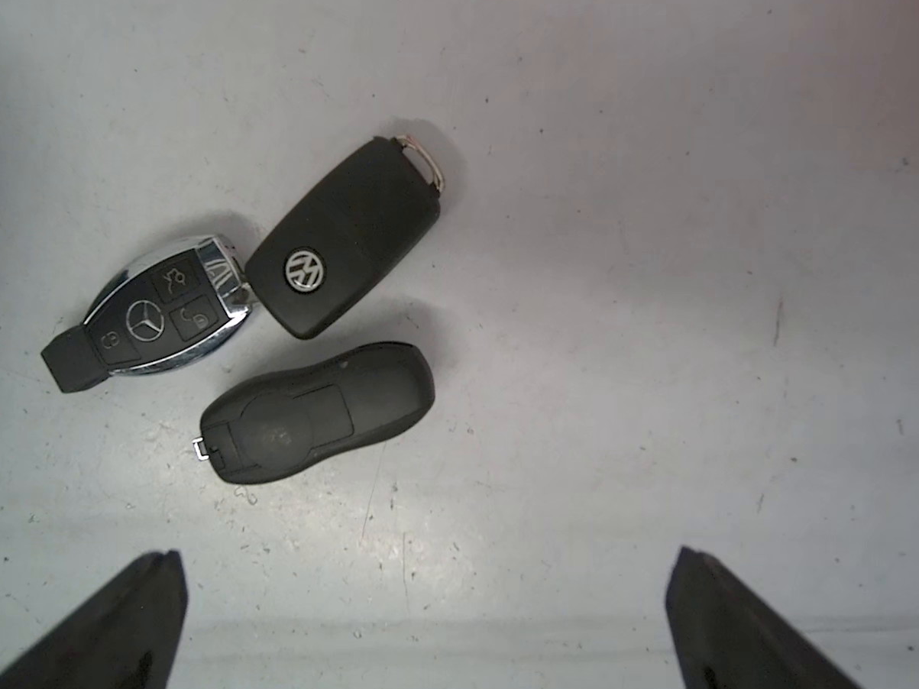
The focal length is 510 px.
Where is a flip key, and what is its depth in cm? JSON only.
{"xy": [347, 246], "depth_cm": 18.1}
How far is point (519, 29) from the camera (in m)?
0.219
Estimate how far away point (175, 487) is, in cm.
19.3
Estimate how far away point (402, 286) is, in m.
0.206
